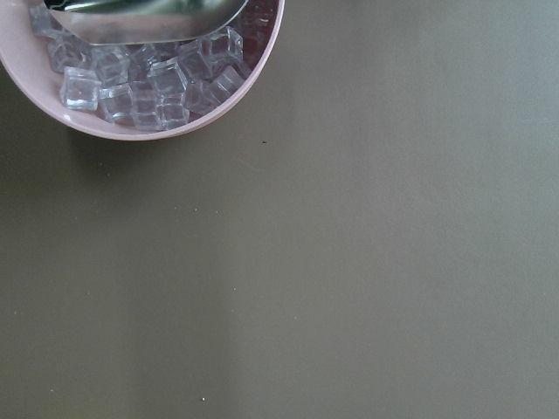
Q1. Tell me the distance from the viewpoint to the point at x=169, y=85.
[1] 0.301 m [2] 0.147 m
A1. [1] 0.301 m

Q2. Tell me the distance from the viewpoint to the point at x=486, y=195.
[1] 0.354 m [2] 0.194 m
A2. [1] 0.354 m

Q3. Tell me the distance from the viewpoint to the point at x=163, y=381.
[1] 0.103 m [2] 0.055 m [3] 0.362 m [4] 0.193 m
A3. [3] 0.362 m

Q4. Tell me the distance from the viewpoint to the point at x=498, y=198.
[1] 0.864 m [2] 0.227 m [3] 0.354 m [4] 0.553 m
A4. [3] 0.354 m

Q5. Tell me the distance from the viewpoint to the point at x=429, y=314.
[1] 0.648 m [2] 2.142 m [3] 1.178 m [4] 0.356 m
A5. [4] 0.356 m

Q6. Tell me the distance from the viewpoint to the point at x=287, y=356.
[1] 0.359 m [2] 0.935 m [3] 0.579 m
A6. [1] 0.359 m

